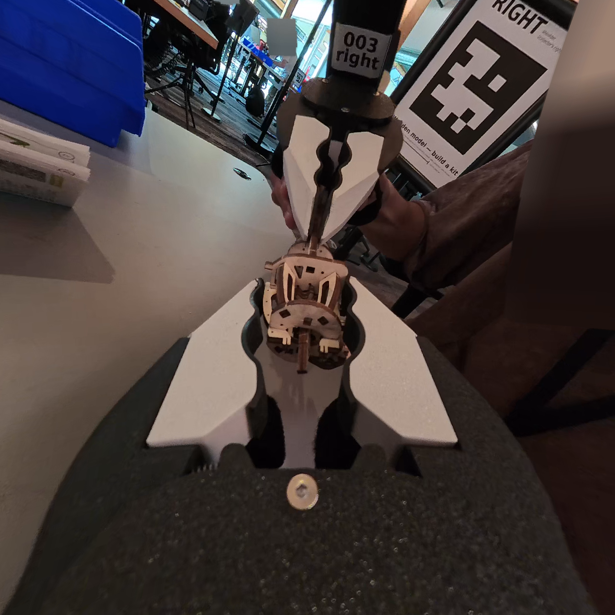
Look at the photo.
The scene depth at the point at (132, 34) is 0.362m.
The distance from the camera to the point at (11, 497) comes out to 0.097m.
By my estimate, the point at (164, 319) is 0.185m from the camera.
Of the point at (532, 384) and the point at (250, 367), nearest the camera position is the point at (250, 367).
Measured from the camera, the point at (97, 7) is 0.339m away.
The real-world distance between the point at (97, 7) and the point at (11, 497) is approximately 0.539m.
